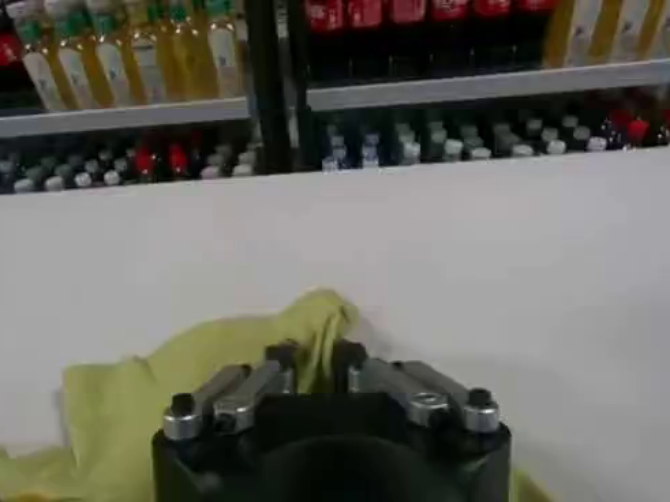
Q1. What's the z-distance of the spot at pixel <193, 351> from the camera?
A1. The camera is 22.9 centimeters from the spot at pixel <193, 351>.

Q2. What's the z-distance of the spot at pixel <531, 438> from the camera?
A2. The camera is 18.6 centimeters from the spot at pixel <531, 438>.

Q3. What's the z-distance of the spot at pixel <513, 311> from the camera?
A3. The camera is 24.3 centimeters from the spot at pixel <513, 311>.

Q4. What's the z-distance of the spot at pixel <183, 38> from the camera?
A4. The camera is 79.3 centimeters from the spot at pixel <183, 38>.

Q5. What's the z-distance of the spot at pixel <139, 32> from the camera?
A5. The camera is 78.3 centimeters from the spot at pixel <139, 32>.

